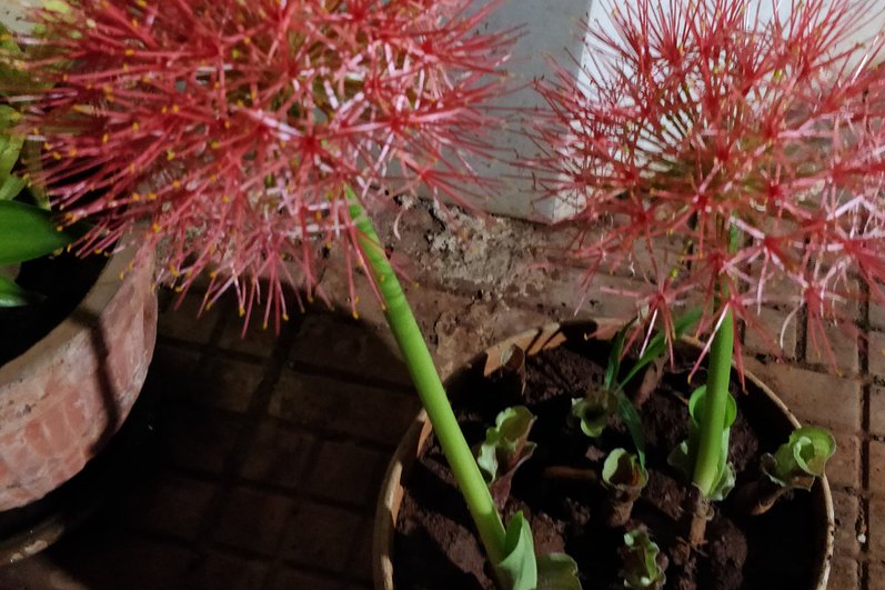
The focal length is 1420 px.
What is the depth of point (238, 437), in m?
0.933
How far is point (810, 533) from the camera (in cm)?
76.3
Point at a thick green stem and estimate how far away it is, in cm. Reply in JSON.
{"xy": [429, 388], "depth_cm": 63.3}
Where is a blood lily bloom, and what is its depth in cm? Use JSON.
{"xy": [278, 71], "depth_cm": 53.2}
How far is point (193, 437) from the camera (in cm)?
93.1
